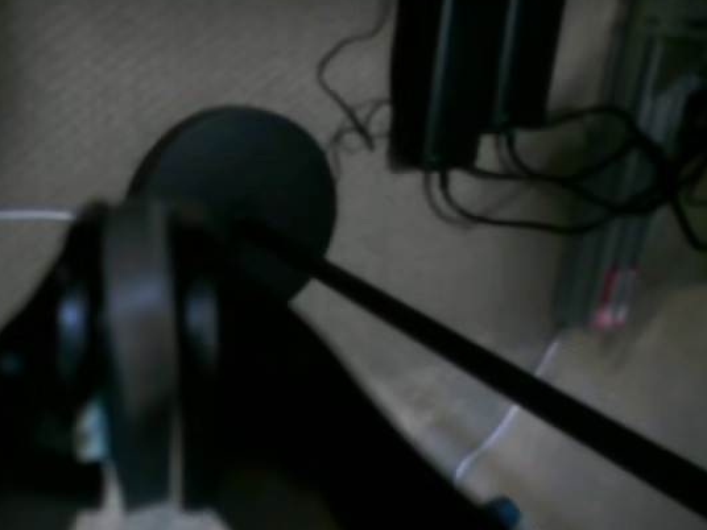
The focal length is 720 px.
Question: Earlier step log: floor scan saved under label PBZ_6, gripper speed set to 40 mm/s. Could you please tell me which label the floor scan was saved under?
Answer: The floor scan was saved under the label PBZ_6.

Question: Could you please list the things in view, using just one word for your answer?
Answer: Cables

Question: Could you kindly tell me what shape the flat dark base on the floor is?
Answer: The flat dark base is round, like a disc.

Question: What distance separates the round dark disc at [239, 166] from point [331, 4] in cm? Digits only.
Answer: 9.7

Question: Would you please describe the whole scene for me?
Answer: The view looks down at a dim, greyish floor with a round dark base and a long black pole crossing the picture. Black box-like objects with dark cables are near the top, and a metallic frame-like structure stands on the right. A blurry dark object fills much of the lower left.

